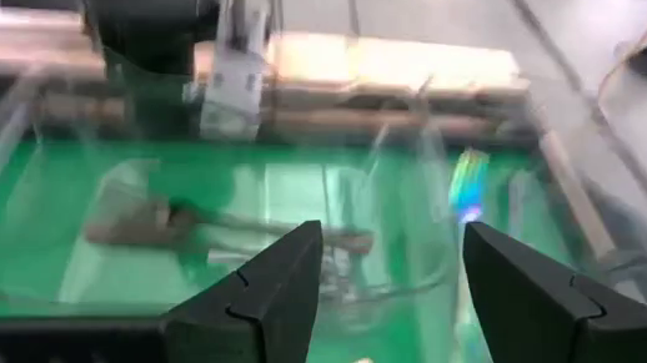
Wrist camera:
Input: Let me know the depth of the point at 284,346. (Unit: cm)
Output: 7.3 centimetres
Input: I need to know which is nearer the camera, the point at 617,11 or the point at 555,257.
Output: the point at 555,257
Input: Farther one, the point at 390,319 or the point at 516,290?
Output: the point at 390,319
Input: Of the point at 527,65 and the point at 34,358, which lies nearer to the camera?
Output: the point at 34,358
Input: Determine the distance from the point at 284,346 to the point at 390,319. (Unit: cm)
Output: 25.0 centimetres
